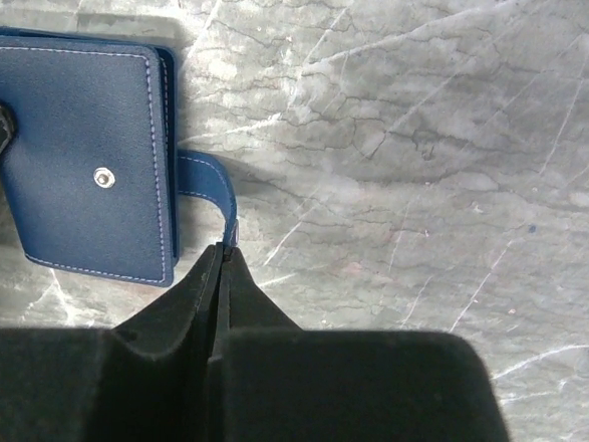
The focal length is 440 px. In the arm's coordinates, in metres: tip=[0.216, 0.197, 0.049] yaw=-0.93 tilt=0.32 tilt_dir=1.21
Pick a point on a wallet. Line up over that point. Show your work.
Wallet: at (97, 170)
Going straight down, the gripper lands at: (243, 188)
Error right in the picture ≈ -0.056 m
Error up in the picture ≈ 0.012 m
Picture right, in the arm's axes = (cos(yaw), sin(yaw)) = (cos(-0.93), sin(-0.93)) = (0.598, -0.802)
Picture up, in the arm's axes = (-sin(yaw), cos(yaw)) = (0.802, 0.598)
Move = error right × picture right + error up × picture up = -0.056 × (0.598, -0.802) + 0.012 × (0.802, 0.598) = (-0.024, 0.052) m
Target = tip + move = (0.216, 0.197) + (-0.024, 0.052) = (0.192, 0.249) m
Distance to move = √((-0.024)² + 0.052²) = 0.057 m
Already lined up (within 0.02 m)? 0.057 ≥ 0.02, so no
